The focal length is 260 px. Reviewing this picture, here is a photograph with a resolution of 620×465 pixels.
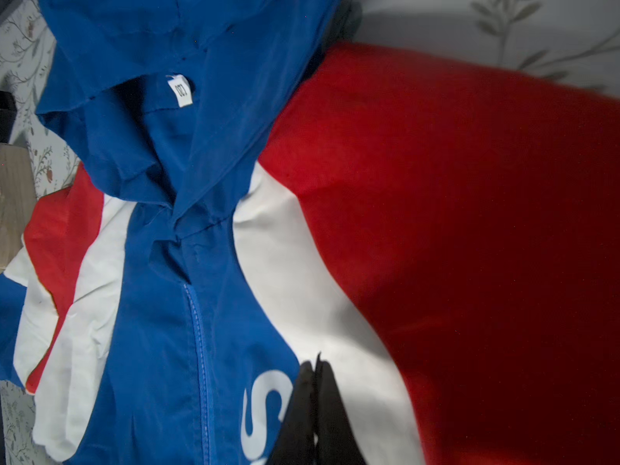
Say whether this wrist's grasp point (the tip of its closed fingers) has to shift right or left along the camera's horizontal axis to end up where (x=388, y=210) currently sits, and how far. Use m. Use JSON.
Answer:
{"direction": "right", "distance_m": 0.022}

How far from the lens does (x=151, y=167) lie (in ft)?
0.533

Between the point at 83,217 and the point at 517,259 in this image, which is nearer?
the point at 517,259

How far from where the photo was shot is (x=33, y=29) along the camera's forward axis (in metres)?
0.284

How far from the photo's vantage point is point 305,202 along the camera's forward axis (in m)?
0.103

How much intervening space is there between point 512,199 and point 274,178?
83mm

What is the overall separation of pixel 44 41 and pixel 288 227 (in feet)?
1.162

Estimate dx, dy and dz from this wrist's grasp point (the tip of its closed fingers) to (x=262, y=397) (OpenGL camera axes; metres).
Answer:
(-0.027, -0.024, -0.031)

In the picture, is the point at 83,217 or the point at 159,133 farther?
the point at 83,217

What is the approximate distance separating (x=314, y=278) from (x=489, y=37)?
99 millimetres

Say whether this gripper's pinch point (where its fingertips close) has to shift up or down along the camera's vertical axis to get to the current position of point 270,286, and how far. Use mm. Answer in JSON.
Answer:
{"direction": "up", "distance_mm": 28}

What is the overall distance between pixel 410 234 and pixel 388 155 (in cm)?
2.6

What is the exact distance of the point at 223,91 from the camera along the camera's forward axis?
11.5cm

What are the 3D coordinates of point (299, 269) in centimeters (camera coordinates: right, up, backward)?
(-0.4, -1.4, -10.5)

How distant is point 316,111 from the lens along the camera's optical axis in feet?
0.315

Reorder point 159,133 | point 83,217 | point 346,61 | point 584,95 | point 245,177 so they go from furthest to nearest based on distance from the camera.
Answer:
point 83,217, point 159,133, point 245,177, point 346,61, point 584,95

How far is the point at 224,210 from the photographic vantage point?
0.133m

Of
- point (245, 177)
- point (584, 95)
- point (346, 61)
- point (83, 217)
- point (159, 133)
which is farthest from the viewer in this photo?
point (83, 217)

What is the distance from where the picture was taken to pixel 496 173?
0.074m

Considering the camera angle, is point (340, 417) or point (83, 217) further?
point (83, 217)

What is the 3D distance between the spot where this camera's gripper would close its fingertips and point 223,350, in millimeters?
67

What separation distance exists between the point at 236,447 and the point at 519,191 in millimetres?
168

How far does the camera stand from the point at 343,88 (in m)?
0.093

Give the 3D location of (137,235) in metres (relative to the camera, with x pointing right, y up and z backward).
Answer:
(-0.111, -0.002, -0.174)

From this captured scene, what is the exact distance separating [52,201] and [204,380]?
215 mm

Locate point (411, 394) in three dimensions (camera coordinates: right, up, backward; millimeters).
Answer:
(33, -48, -83)

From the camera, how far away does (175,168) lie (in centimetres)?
15.5
